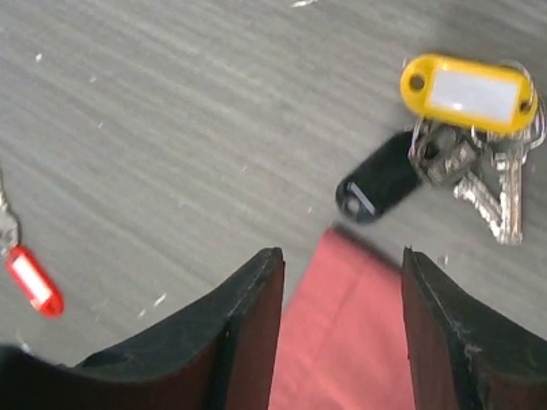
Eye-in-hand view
A gripper closing on the yellow-tagged key @ 447,89 needs an opening of about 2.2 cm.
The physical length of the yellow-tagged key @ 447,89 comes to roughly 4.8 cm.
The yellow-tagged key @ 447,89 lies at roughly 18.7 cm from the camera.
In this image, the depth of the red-tagged key @ 29,275 is roughly 30.9 cm.
